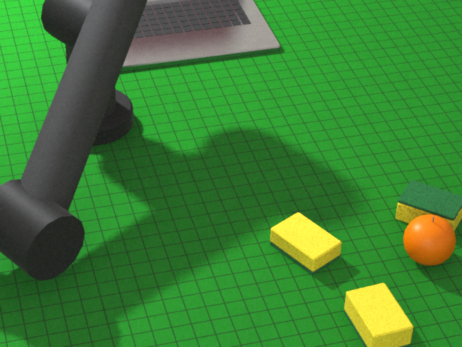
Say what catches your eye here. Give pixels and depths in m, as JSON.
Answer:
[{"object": "laptop", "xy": [198, 32], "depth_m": 2.174}]

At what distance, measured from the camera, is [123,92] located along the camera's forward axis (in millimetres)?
2030

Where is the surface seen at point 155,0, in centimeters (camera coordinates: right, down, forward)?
(-14.7, -33.8, 226.3)

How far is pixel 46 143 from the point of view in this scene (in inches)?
64.44

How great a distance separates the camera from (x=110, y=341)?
1.56 m

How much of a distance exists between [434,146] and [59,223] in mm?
688

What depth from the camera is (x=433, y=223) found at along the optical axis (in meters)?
1.67

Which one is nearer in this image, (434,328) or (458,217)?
(434,328)

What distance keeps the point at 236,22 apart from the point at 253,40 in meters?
0.07

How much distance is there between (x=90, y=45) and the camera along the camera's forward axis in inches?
67.48

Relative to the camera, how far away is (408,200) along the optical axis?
5.759 feet

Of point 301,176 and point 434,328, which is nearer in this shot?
point 434,328

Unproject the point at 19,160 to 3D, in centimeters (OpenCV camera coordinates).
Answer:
(-34.2, -2.0, 186.8)

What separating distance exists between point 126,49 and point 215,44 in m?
0.42

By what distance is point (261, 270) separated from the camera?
5.517ft

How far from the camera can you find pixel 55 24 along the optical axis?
181.0 centimetres

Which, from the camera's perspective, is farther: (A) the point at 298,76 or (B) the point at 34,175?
(A) the point at 298,76

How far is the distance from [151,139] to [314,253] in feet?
1.31
